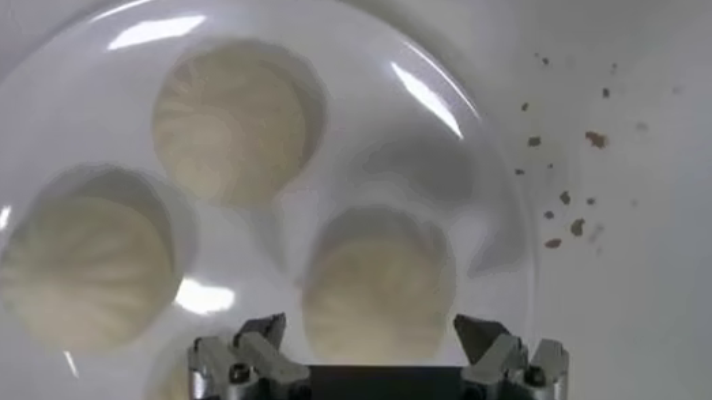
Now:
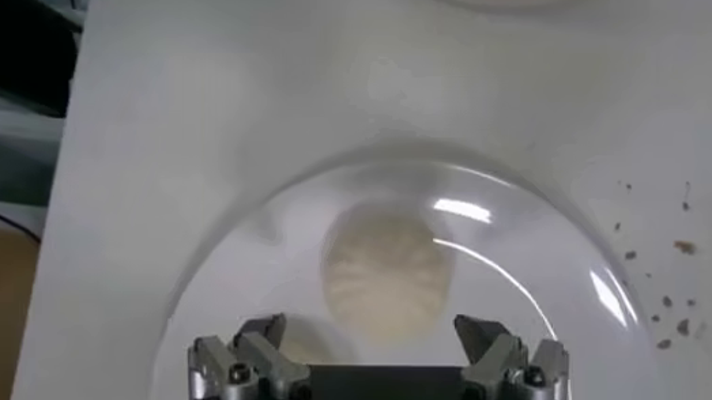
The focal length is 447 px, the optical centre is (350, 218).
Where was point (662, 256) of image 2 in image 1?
[570, 147]
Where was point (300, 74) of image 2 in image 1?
out of view
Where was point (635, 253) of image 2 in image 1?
[539, 140]
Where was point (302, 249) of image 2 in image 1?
[138, 90]
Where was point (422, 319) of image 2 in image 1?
[266, 180]
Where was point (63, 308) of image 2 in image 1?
out of view
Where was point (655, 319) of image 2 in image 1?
[548, 215]
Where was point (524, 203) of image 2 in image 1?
[412, 59]
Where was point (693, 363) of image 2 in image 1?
[580, 267]
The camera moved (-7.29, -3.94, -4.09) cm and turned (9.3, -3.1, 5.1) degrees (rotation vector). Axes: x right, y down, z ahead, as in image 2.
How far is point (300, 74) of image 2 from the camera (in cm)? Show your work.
Match in image 1: out of view, so can't triangulate
Estimated depth ≈ 32.1 cm
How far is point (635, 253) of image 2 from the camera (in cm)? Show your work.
Match in image 1: (539, 140)
Lens distortion: small
With the camera's turn undone = (539, 140) rotated by (-9.3, 3.1, -5.1) degrees = (560, 195)
Parallax in x = 560 − 635 = -75 px
Pixels from centre = 560 − 350 = 210 px
Depth = (focal length × move right − pixels from centre × move ahead) / parallax = (447 × (-7.29) − 210 × (-4.09)) / (-75) = (-3258.63 − (-858.9)) / (-75) = -2399.73 / (-75) = 32.0 cm
